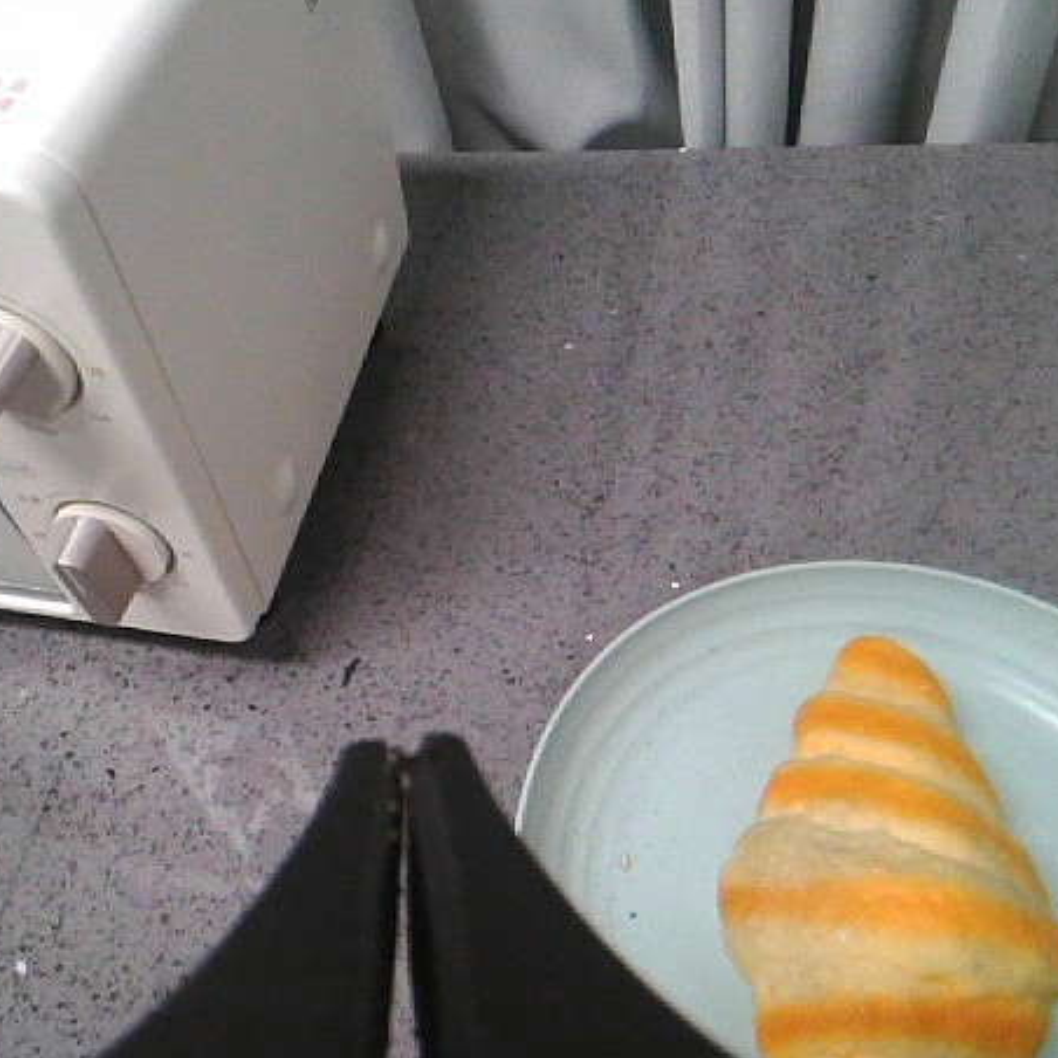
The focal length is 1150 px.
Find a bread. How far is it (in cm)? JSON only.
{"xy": [907, 958], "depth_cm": 26.7}
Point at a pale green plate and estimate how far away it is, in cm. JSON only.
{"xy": [656, 757], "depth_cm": 35.4}
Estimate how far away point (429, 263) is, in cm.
52.7
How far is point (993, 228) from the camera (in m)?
0.49
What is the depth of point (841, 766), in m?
0.31
